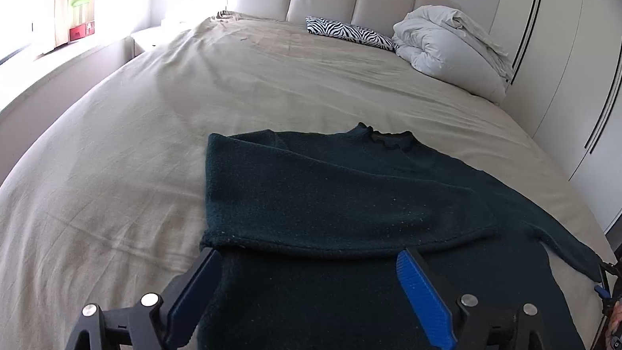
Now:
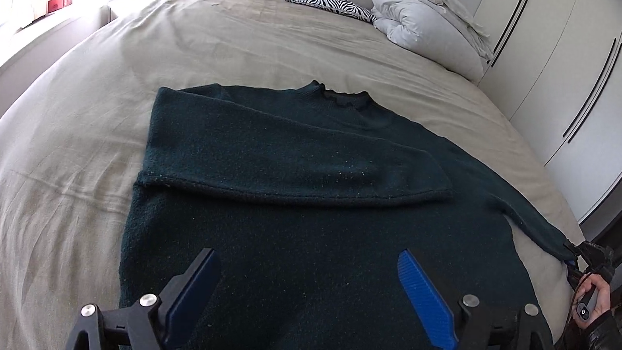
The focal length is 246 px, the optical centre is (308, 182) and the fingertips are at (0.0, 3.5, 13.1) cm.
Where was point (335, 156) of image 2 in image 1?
[393, 204]
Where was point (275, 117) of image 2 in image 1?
[333, 166]
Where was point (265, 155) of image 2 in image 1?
[332, 208]
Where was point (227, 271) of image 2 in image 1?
[312, 329]
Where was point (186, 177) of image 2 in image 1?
[261, 237]
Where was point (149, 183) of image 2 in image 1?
[220, 244]
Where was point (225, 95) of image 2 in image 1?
[280, 142]
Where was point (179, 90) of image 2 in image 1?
[231, 137]
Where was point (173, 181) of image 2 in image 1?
[249, 243]
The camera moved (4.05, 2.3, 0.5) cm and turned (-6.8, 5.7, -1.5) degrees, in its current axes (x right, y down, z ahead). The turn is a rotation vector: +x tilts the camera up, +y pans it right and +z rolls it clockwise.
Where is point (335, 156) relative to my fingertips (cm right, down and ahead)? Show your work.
In image 1: (393, 204)
Lens distortion: too large to triangulate
Estimated depth ~ 27.4 cm
Right of the camera = (x - centre x) * depth / focal length = (335 - 308) * 27.4 / 246 = 3.0 cm
Down from the camera = (y - centre y) * depth / focal length = (156 - 182) * 27.4 / 246 = -2.9 cm
From the fingertips = (right, down, depth) - fingertips = (3.0, -2.9, 27.4) - (0.0, 3.5, 13.1) = (3.0, -6.4, 14.3) cm
If I closed now, would that point be between the fingertips? no
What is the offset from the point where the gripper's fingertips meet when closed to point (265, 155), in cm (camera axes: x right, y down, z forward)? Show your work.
In image 1: (332, 208)
Lens distortion: small
Without the rotation = (332, 208) rotated by (6.8, -5.7, 1.5) degrees = (307, 179)
Disparity in x = 307 - 265 = 42 px
Pixels from centre = 307 - 308 = -1 px
Depth = (focal length * move right - pixels from centre * move ahead) / disparity = (246 * 4.05 - (-1) * 0.5) / 42 = (996.3 - (-0.5)) / 42 = 996.8 / 42 = 23.7 cm
Right of the camera = (x - centre x) * depth / focal length = (265 - 308) * 23.7 / 246 = -4.1 cm
Down from the camera = (y - centre y) * depth / focal length = (155 - 182) * 23.7 / 246 = -2.6 cm
From the fingertips = (right, down, depth) - fingertips = (-4.1, -2.6, 23.7) - (0.0, 3.5, 13.1) = (-4.1, -6.1, 10.6) cm
If I closed now, would that point be between the fingertips? no
